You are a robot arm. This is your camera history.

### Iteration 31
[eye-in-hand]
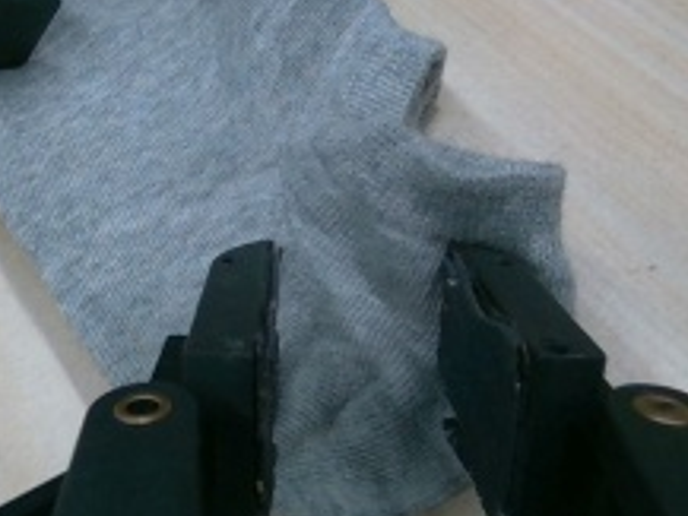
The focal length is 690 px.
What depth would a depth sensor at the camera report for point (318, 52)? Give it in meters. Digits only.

0.114

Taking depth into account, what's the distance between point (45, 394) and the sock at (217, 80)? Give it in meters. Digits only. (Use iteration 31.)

0.065

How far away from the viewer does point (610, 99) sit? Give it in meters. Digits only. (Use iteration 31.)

0.139


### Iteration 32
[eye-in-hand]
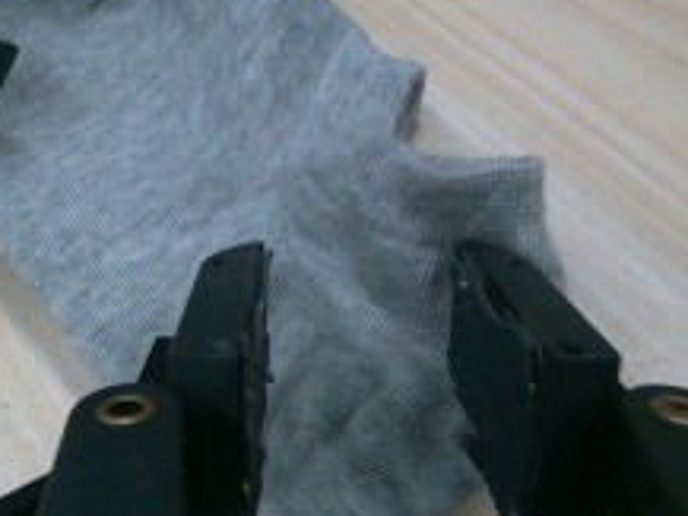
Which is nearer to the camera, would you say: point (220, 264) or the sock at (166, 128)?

point (220, 264)

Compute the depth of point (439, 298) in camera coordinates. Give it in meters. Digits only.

0.100

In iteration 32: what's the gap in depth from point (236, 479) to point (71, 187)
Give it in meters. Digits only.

0.064

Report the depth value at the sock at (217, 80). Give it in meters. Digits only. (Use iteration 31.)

0.126

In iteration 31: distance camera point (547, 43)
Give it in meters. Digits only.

0.146

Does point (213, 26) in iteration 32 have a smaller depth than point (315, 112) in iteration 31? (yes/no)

No.

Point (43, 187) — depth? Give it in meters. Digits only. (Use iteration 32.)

0.134

